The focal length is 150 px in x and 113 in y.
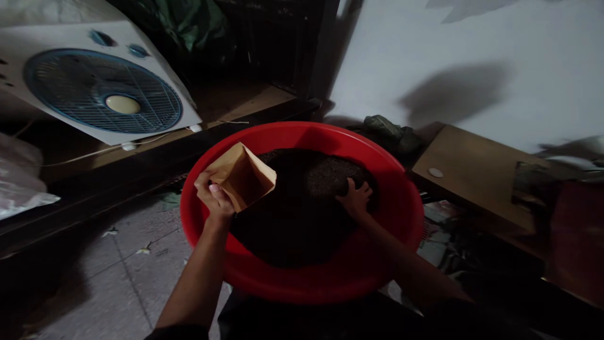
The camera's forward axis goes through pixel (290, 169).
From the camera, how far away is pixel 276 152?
1.930 ft

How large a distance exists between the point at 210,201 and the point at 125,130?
1.596 ft

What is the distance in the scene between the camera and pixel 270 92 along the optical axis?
2.500 feet

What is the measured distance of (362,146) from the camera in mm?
530

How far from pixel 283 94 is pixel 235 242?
2.817 ft

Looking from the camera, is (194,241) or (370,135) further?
(370,135)

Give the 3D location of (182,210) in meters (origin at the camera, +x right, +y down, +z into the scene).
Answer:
(-0.241, 0.121, 0.332)

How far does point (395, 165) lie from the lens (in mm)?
458

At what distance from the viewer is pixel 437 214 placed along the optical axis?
3.622ft

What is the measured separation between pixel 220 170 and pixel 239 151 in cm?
6.2

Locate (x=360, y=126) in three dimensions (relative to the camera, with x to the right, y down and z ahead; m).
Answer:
(0.449, -0.363, 0.954)

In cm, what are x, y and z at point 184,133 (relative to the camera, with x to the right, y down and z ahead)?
(-41.0, -18.4, 57.3)

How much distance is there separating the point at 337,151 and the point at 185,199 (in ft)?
1.796

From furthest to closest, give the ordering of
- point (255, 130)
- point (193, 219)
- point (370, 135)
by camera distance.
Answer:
1. point (370, 135)
2. point (255, 130)
3. point (193, 219)

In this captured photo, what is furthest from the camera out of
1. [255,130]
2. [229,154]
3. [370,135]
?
[370,135]

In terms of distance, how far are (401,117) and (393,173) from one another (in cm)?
59.9

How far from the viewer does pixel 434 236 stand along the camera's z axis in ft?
3.390

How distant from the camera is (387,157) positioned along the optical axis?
18.86 inches

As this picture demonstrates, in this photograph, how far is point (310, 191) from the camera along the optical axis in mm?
558

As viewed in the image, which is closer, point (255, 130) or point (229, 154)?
point (229, 154)

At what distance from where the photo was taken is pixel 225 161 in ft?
0.890

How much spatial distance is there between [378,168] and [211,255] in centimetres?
53.5
